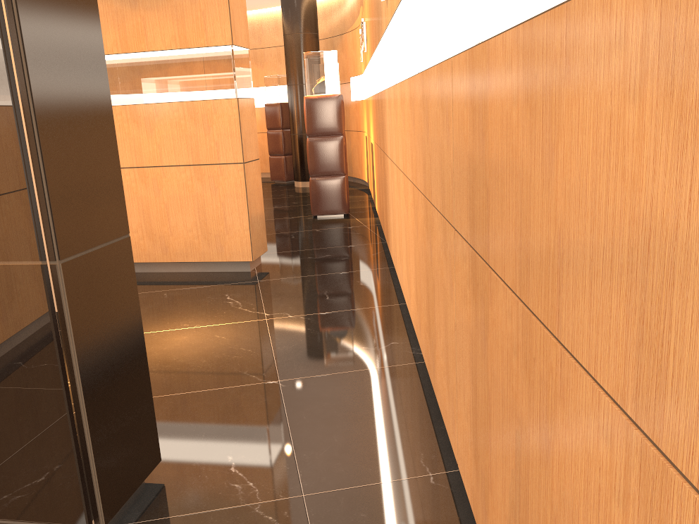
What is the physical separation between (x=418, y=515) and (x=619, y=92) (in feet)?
5.53

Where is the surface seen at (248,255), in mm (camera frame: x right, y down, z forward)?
(-858, -57, 5298)

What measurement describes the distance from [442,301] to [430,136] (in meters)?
0.64

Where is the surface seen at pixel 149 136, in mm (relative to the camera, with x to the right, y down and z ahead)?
(-1663, -1041, 5197)

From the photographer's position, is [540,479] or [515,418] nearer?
[540,479]

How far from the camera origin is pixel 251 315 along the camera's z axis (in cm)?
421

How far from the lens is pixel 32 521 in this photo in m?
1.63

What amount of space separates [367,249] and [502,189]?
467 centimetres

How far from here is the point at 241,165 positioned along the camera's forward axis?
5118 mm

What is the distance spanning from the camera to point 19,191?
1649mm

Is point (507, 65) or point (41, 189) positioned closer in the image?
point (507, 65)

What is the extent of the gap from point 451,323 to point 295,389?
1.18 metres

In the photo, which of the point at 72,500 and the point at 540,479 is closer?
the point at 540,479

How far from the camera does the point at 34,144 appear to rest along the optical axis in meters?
1.71

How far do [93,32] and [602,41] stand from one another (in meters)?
1.70

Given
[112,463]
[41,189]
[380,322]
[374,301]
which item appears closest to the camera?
[41,189]

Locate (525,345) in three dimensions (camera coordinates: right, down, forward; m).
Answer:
(0.34, 0.16, 1.20)

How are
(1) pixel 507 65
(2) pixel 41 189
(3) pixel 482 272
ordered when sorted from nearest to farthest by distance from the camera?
(1) pixel 507 65 < (3) pixel 482 272 < (2) pixel 41 189

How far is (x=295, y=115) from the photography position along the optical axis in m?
10.9

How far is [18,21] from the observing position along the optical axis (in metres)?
1.64

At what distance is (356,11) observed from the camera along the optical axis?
398 inches

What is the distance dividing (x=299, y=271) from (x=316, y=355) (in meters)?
1.90

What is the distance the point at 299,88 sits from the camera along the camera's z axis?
1076 centimetres
